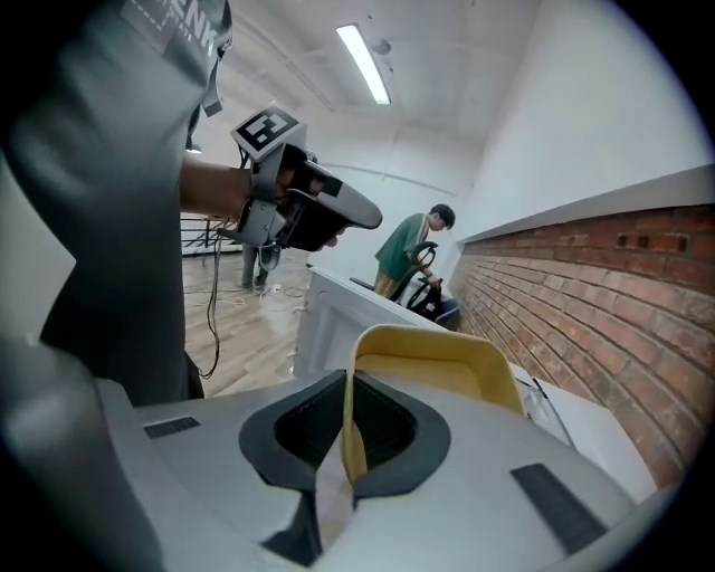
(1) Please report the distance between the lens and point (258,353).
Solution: Roughly 42.6 in.
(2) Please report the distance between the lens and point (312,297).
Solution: Roughly 10.0 in.
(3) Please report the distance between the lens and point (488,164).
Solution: Roughly 56.1 in.
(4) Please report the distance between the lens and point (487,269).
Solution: Roughly 44.8 in.
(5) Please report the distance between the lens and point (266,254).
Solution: Roughly 66.9 in.
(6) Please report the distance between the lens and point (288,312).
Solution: Roughly 68.0 in.
